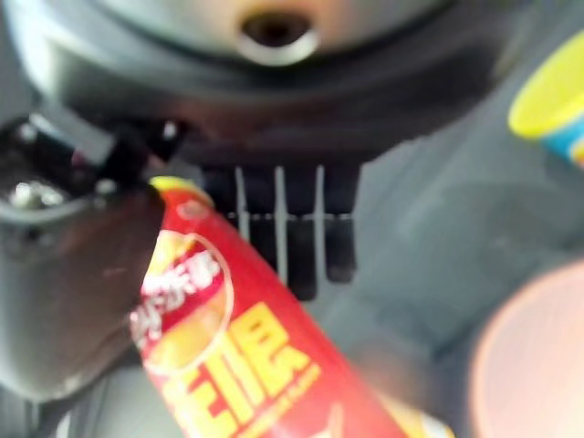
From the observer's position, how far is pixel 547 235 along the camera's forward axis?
32.2 centimetres

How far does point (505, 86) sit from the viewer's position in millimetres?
278

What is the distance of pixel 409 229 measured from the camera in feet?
1.185

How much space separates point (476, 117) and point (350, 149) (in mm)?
306

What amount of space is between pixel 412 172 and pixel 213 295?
0.309m

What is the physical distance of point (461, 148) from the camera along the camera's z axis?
311 millimetres

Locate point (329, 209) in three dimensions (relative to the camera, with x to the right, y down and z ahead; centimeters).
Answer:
(1.6, -0.8, 11.5)

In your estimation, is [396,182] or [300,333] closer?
[300,333]

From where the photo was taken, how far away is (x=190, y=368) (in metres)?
0.087

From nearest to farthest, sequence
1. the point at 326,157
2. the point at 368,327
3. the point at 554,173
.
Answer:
1. the point at 326,157
2. the point at 554,173
3. the point at 368,327

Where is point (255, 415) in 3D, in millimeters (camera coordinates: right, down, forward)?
(-11, 57, 84)

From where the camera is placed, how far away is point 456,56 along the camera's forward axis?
47 mm

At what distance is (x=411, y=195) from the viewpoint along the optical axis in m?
0.344

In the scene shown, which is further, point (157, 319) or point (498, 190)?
point (498, 190)

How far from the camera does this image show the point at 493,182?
316mm

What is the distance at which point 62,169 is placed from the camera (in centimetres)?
5.4

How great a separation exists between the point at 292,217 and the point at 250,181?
0.078 ft

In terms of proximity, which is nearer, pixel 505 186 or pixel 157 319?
pixel 157 319

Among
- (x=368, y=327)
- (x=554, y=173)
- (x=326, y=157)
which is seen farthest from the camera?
(x=368, y=327)

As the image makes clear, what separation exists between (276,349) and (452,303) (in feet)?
1.241

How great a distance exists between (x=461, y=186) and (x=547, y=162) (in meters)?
0.084

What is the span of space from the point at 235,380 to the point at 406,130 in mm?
85

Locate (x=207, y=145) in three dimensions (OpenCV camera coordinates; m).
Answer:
(-0.020, -0.020, 0.067)
